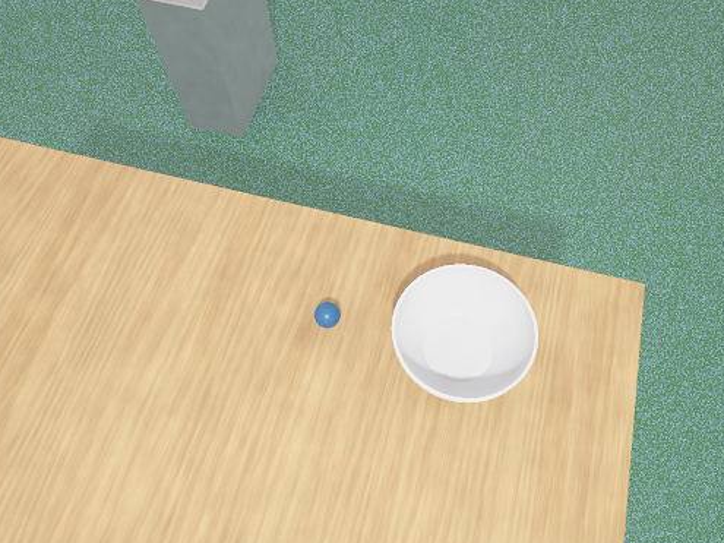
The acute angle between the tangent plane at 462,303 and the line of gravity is 41 degrees.
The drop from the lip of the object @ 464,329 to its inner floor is 7.5 centimetres.
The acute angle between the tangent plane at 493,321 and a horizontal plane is 48 degrees.
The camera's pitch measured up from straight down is 27 degrees.
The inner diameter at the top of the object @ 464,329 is 18.3 centimetres.
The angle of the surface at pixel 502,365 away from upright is 40 degrees.
